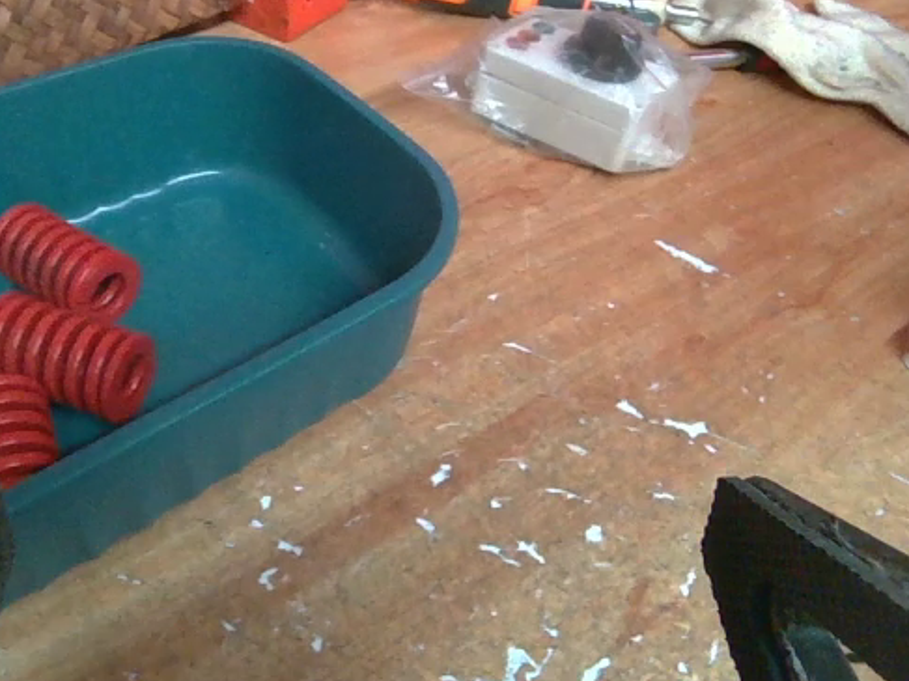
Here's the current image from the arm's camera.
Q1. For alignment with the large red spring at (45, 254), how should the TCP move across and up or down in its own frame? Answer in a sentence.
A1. To line the gripper up with the large red spring at (45, 254) in its own frame, it should move 10.9cm to the left and 3.7cm down.

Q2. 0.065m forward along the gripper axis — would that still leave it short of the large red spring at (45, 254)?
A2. Yes

